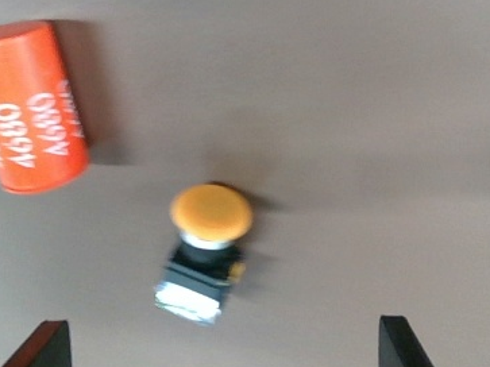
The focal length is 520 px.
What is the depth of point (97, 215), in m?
0.320
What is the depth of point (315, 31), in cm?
23.1
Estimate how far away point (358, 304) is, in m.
0.290
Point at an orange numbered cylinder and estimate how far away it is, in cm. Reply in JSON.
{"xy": [8, 65], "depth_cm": 24.4}
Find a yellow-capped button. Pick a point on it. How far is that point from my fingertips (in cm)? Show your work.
Where the fingertips would meet: at (227, 330), depth ≈ 16.4 cm
Yellow-capped button: at (212, 213), depth ≈ 26.4 cm
Forward = object depth - fingertip depth = 26.4 - 16.4 = 10.0 cm
Right of the fingertips ≈ -1.4 cm
Down from the fingertips ≈ -2.1 cm
Total distance = sqrt(forward^2 + right^2 + down^2) = sqrt(10.0^2 + (-1.4)^2 + (-2.1)^2) = 10.3 cm
